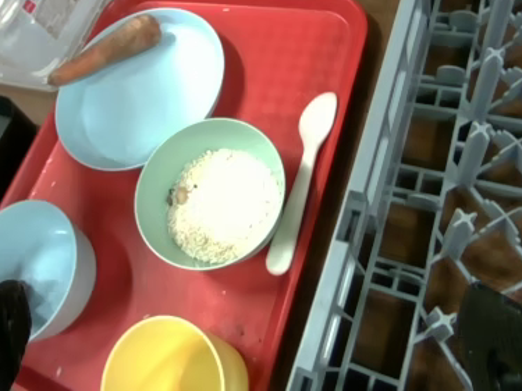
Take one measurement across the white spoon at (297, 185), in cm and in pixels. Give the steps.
Physical span: about 15.4 cm
Edge pixels: (271, 272), (325, 93)
Span in pixels = sqrt((325 - 271)^2 + (272 - 93)^2) = 187 px
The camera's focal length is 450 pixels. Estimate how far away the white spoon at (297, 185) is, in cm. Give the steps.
Distance from the camera = focal length * physical span / span in pixels = 450 * 15.4 / 187 = 37.1 cm
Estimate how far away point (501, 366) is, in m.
0.080
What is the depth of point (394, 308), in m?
0.302
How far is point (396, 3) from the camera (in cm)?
41.2
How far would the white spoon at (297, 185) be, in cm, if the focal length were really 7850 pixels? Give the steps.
Distance from the camera = focal length * physical span / span in pixels = 7850 * 15.4 / 187 = 646.5 cm
